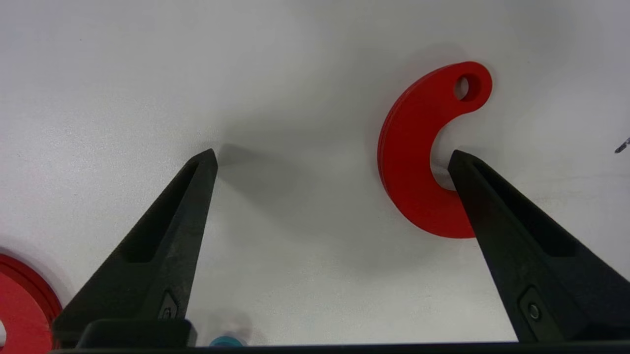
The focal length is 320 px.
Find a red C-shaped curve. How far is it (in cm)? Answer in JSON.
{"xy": [427, 106], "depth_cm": 11.8}
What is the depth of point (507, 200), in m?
0.094
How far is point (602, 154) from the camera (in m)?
0.129
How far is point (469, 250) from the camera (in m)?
0.139
